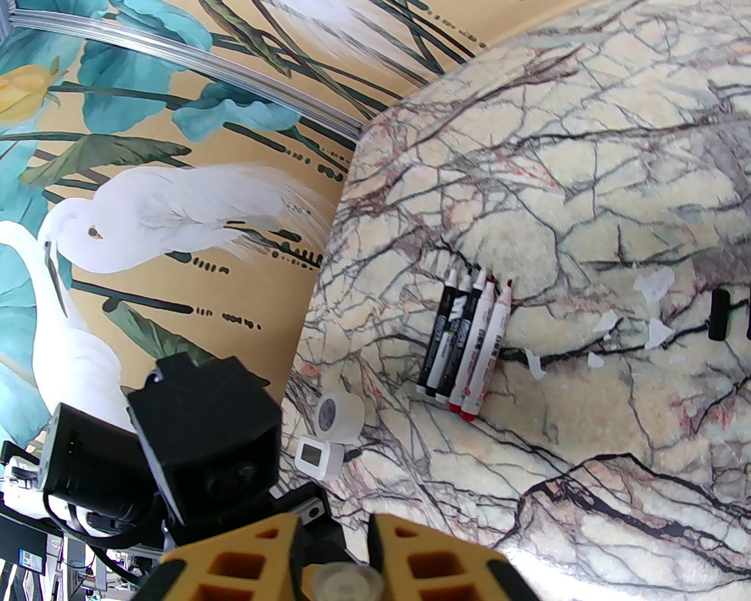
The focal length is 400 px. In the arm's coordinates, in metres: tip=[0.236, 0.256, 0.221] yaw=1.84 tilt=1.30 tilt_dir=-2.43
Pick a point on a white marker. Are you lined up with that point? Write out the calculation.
White marker: at (501, 311)
Where the gripper would land if lowered straight down: (619, 473)
Error right in the image ≈ -0.070 m
Error up in the image ≈ 0.161 m
Image right, in the arm's axes = (cos(yaw), sin(yaw)) = (cos(1.84), sin(1.84)) = (-0.266, 0.964)
Image up, in the arm's axes = (-sin(yaw), cos(yaw)) = (-0.964, -0.266)
Move = error right * image right + error up * image up = -0.070 * (-0.266, 0.964) + 0.161 * (-0.964, -0.266) = (-0.137, -0.110) m
Goal = tip + move = (0.236, 0.256) + (-0.137, -0.110) = (0.099, 0.146) m
Distance to move = sqrt((-0.137)^2 + (-0.110)^2) = 0.176 m
Lined up (within 0.02 m)? 0.176 >= 0.02, so no
